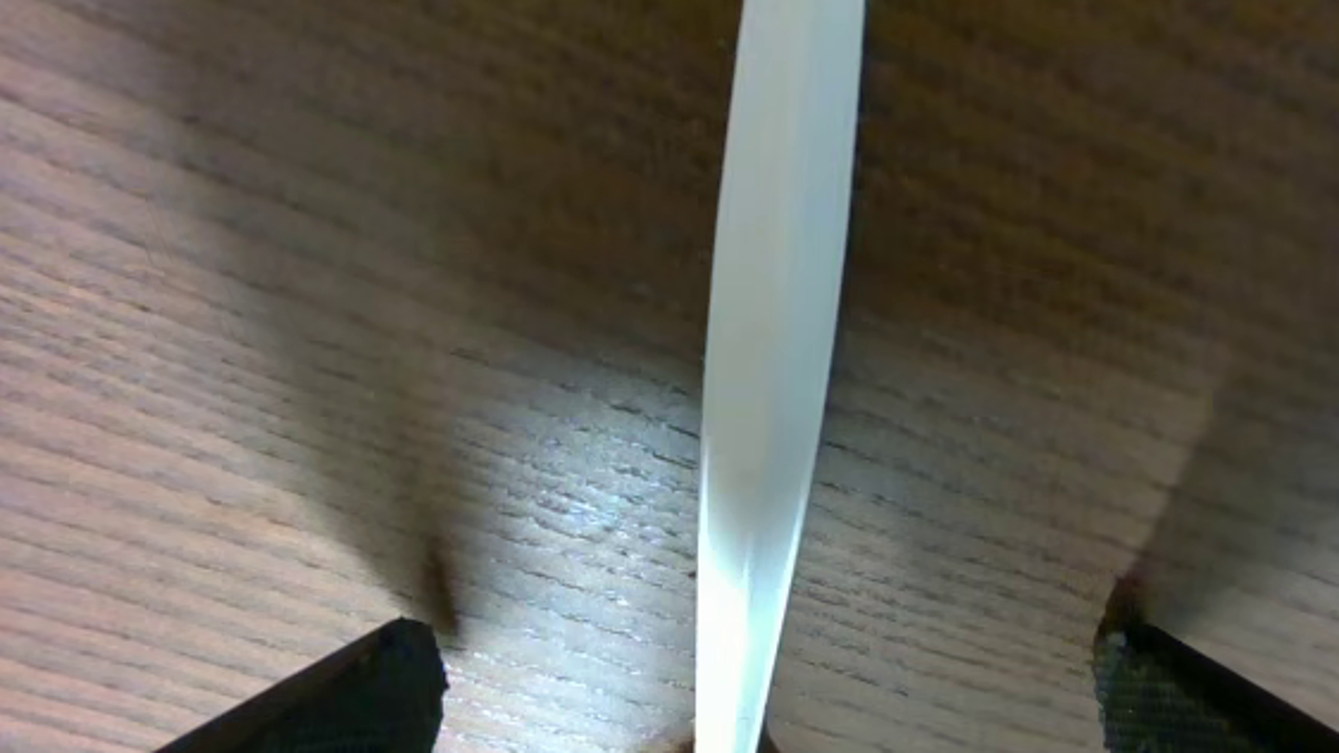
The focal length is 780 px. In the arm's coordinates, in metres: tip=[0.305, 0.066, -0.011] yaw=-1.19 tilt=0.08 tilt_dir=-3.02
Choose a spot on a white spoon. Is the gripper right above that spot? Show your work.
White spoon: pixel (785, 194)
Spot straight below the gripper: (753, 663)
Offset right in the picture ≈ 0.003 m
Offset up in the picture ≈ 0.058 m
Picture right, in the arm's axes = (cos(yaw), sin(yaw)) = (cos(-1.19), sin(-1.19)) = (0.372, -0.928)
Picture up, in the arm's axes = (-sin(yaw), cos(yaw)) = (0.928, 0.372)
Move = offset right · picture right + offset up · picture up = 0.003 · (0.372, -0.928) + 0.058 · (0.928, 0.372) = (0.055, 0.019) m
New position = tip + move = (0.305, 0.066) + (0.055, 0.019) = (0.360, 0.085) m
Distance to move = √(0.055² + 0.019²) = 0.058 m
Lined up (within 0.02 m)? 0.058 ≥ 0.02, so no
